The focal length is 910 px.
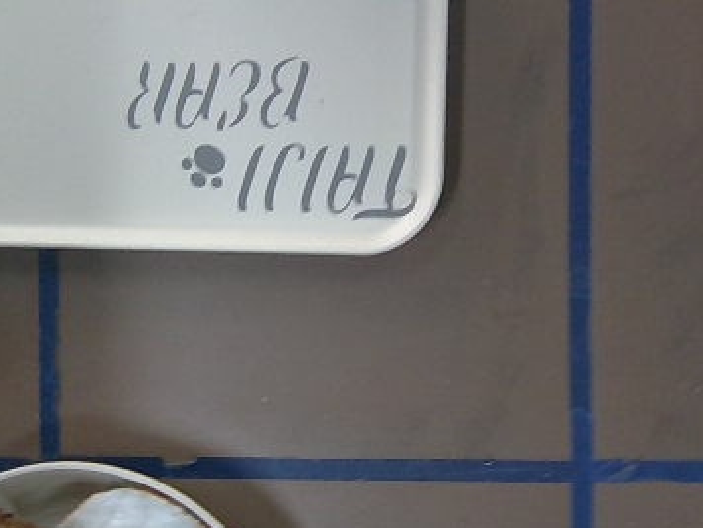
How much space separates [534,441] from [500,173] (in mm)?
119

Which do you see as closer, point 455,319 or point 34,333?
point 455,319

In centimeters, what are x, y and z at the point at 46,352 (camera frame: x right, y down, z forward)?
(-14.2, 4.1, 43.3)

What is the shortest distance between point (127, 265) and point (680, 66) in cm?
26.1

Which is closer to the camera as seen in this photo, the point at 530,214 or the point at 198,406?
the point at 530,214

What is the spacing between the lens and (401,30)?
1.312 ft

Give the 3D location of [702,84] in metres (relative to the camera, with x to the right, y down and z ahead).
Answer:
(0.150, -0.077, 0.384)

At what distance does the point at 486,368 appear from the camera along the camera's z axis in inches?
15.83

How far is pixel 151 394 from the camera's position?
0.426m

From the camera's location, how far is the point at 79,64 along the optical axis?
1.387 feet

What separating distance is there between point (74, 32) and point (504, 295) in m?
0.230

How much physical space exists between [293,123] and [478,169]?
8.5 centimetres

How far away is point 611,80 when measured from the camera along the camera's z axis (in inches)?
15.32

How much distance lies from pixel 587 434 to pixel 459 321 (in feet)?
0.243

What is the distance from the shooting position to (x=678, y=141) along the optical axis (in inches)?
15.20

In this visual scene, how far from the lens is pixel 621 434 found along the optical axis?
39.5 centimetres

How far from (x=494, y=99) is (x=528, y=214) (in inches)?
2.06

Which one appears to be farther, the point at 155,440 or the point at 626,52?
the point at 155,440

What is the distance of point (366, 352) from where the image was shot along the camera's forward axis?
410 millimetres

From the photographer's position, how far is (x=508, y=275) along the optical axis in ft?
1.309

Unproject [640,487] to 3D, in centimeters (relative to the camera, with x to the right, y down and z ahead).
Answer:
(12.6, 9.7, 39.4)
